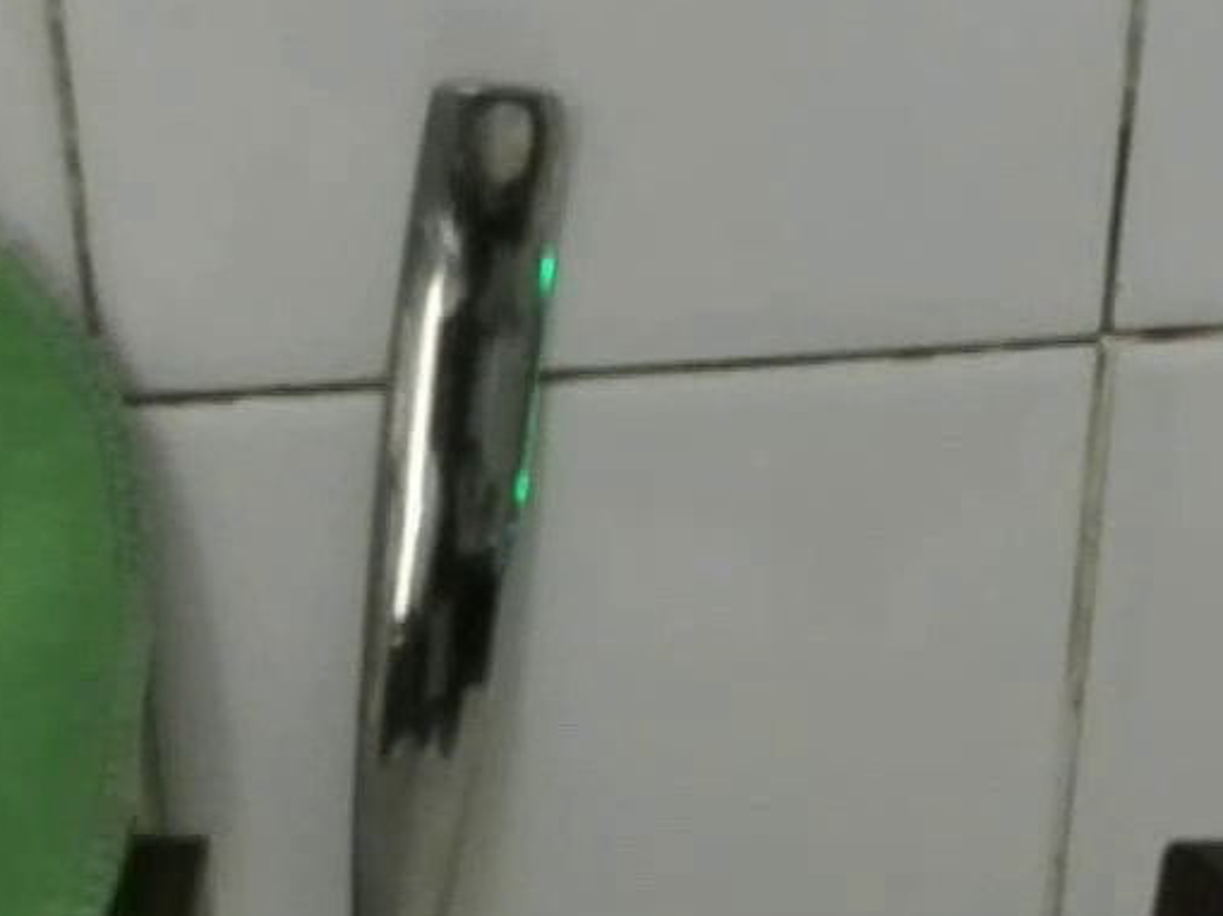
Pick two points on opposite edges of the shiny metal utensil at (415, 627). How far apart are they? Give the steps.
Real span ≈ 1.5 cm
Opposite edges: (368, 622), (495, 637)
Span in the image = √((495 - 368)² + (637 - 622)²) = 128 px
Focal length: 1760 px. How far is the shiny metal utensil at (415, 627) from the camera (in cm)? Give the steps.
Depth = focal length × real span / span in the image = 1760 × 1.5 / 128 = 20.6 cm
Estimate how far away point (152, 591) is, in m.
0.205
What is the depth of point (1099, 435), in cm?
19.8
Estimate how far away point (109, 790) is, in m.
0.187
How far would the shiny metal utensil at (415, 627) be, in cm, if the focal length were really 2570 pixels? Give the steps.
Depth = focal length × real span / span in the image = 2570 × 1.5 / 128 = 30.1 cm
